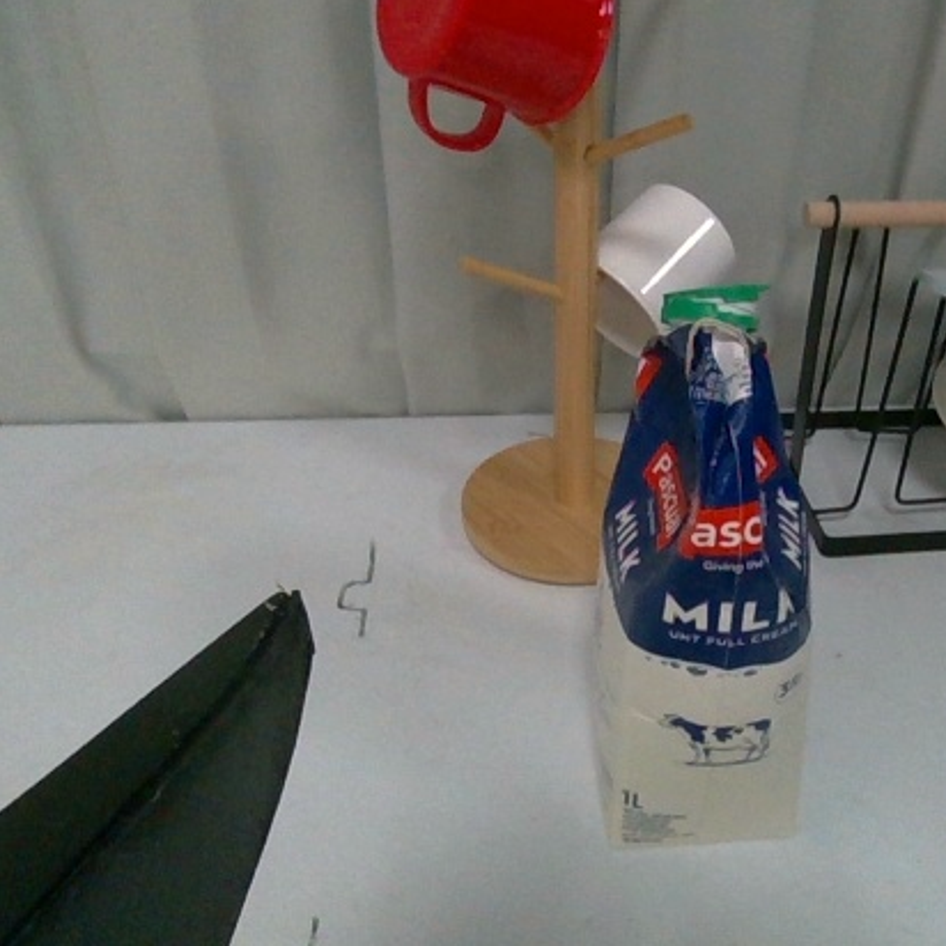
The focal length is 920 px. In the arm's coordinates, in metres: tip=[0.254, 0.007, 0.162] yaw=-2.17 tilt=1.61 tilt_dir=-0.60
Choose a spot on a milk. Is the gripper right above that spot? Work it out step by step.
Milk: at (706, 579)
Spot straight below the gripper: below the image
Error right in the image ≈ 0.031 m
Error up in the image ≈ 0.135 m
Image right, in the arm's axes = (cos(yaw), sin(yaw)) = (cos(-2.17), sin(-2.17)) = (-0.564, -0.826)
Image up, in the arm's axes = (-sin(yaw), cos(yaw)) = (0.826, -0.564)
Move = error right * image right + error up * image up = 0.031 * (-0.564, -0.826) + 0.135 * (0.826, -0.564) = (0.094, -0.102) m
Goal = tip + move = (0.254, 0.007) + (0.094, -0.102) = (0.348, -0.095) m
Length of the move = sqrt(0.094^2 + (-0.102)^2) = 0.139 m
Lined up (within 0.02 m)? 0.139 >= 0.02, so no
